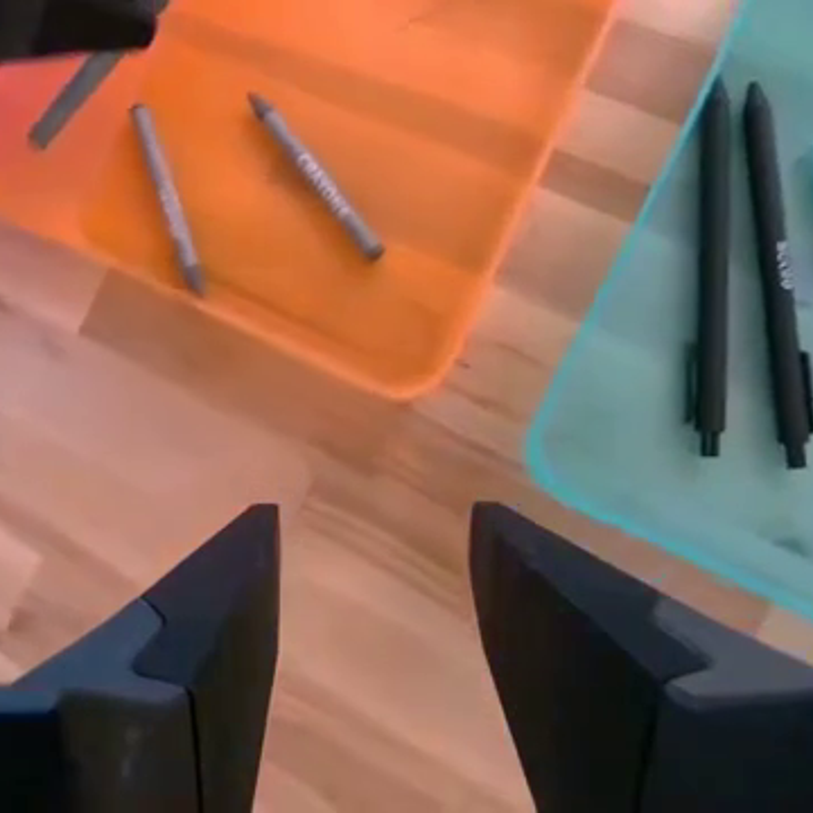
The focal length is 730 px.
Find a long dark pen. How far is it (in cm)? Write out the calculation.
Position in the image: (789, 364)
Edges: (755, 84), (801, 465)
Apparent size = √((801 − 755)² + (465 − 84)²) = 384 px
True size ≈ 14.5 cm
Depth = focal length × true size / apparent size = 730 × 14.5 / 384 = 27.6 cm
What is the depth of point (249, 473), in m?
0.296
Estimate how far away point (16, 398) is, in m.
0.314
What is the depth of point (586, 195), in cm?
28.9
